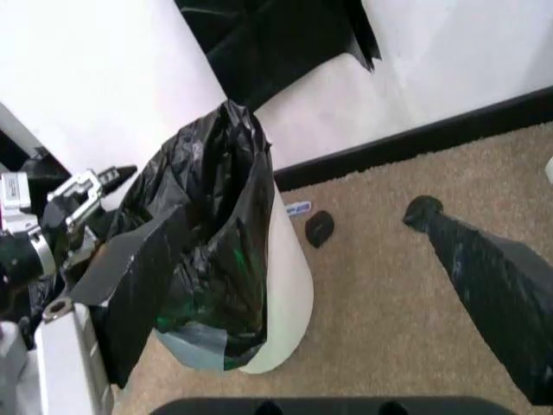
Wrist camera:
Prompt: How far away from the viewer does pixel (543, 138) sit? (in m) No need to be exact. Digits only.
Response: 0.47

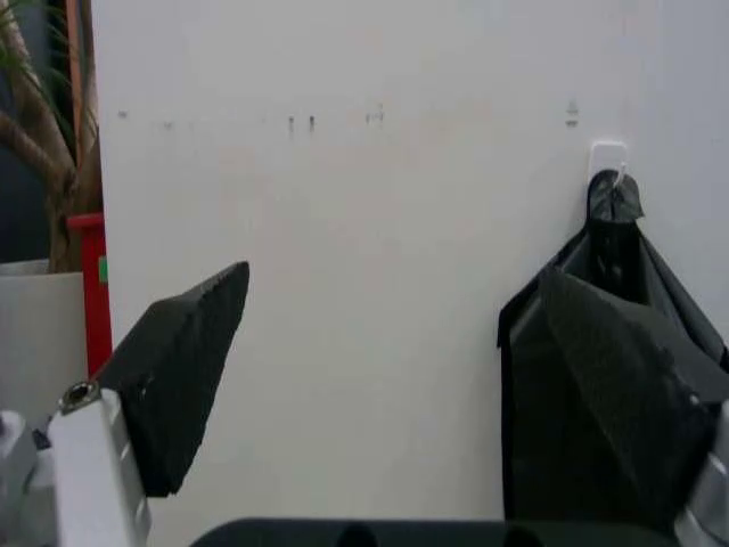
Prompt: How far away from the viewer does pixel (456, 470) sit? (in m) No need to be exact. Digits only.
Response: 0.57

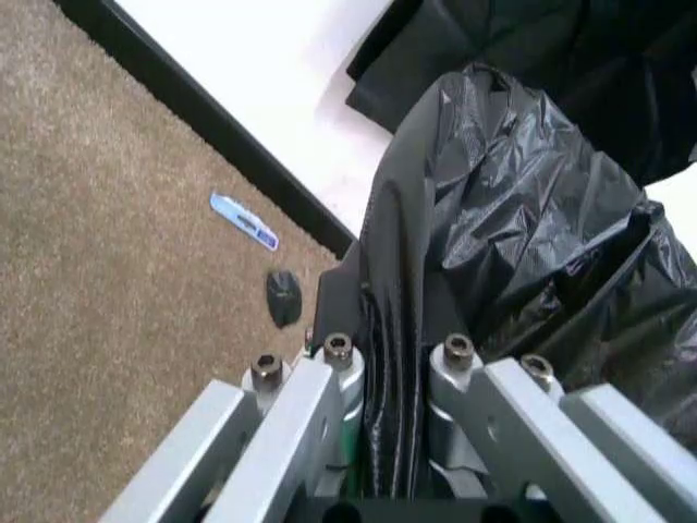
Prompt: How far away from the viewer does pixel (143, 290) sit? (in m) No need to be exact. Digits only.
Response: 0.37

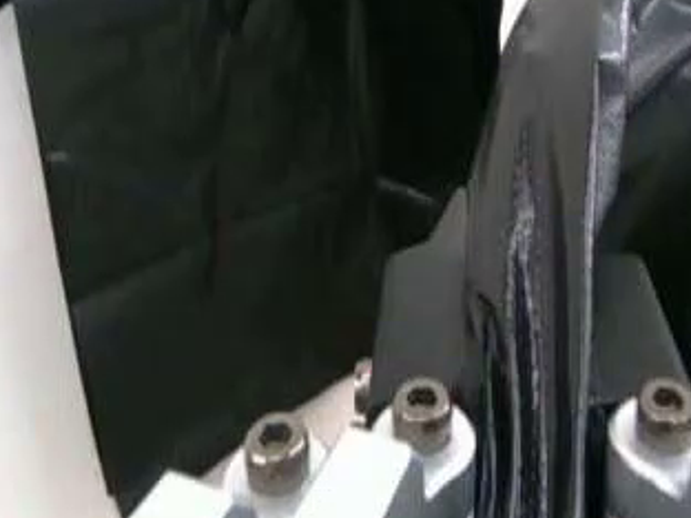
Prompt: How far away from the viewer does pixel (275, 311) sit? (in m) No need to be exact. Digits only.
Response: 0.48

